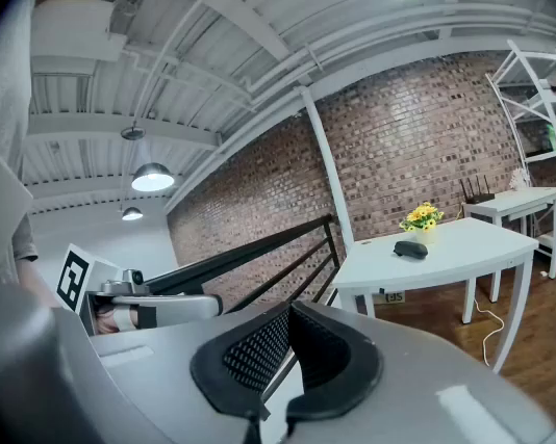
Looking at this photo, what's the depth of the spot at (209, 219)?

3.32 m

Guess how far the spot at (188, 181) is from the lens.

3.43 m

I need to know which of the spot at (310, 87) and the spot at (218, 205) is farther from the camera.

The spot at (218, 205)

Looking at this photo, is the spot at (154, 253) farther from the camera than the spot at (348, 122)?

Yes

The spot at (318, 138) is how far from the camera?

1.57 m

Now find how far the spot at (348, 122) is from the spot at (218, 205).

2.63 m

